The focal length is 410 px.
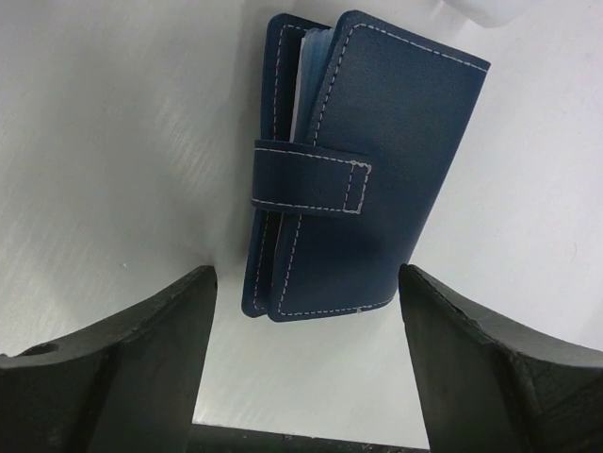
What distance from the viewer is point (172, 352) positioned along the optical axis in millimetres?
103

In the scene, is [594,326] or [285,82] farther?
[594,326]

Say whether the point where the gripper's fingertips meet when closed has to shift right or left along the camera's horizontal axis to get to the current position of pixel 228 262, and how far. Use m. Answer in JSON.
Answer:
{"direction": "left", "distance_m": 0.029}

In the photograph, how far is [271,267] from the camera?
0.472 feet

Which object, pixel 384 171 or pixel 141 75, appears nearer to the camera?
pixel 141 75

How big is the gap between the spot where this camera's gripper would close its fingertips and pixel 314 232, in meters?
0.02

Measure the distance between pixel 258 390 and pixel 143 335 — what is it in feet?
0.38

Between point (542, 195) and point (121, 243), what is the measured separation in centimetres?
22.8

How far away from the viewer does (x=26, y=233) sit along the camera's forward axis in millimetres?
121

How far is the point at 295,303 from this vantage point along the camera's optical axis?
5.75 inches

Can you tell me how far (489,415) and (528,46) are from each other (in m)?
0.18

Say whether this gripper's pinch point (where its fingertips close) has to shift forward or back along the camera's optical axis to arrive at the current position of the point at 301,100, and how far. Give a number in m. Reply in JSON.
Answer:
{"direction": "back", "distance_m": 0.025}

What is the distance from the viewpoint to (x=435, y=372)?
0.11 metres

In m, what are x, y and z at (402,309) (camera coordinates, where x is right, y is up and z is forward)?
(0.036, -0.029, 0.145)

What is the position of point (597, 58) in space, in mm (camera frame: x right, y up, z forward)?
(160, 90, 214)

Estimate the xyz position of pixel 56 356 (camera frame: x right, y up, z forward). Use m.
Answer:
(-0.042, -0.022, 0.070)

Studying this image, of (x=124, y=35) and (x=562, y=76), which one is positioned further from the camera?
(x=562, y=76)

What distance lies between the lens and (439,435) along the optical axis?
104 mm

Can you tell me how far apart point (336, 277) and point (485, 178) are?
0.11 meters

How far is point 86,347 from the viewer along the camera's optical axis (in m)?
0.08

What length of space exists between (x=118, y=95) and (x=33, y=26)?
2.5 cm

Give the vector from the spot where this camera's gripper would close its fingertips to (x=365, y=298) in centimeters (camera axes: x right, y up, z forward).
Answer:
(2.4, -1.1, 1.2)

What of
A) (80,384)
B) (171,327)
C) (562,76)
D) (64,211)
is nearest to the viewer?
(80,384)

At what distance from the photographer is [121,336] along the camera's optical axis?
0.08 metres

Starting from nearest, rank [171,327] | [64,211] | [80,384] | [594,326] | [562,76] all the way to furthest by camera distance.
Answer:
[80,384], [171,327], [64,211], [562,76], [594,326]

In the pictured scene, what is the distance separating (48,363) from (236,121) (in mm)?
96

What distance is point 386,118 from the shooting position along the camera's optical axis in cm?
13.3
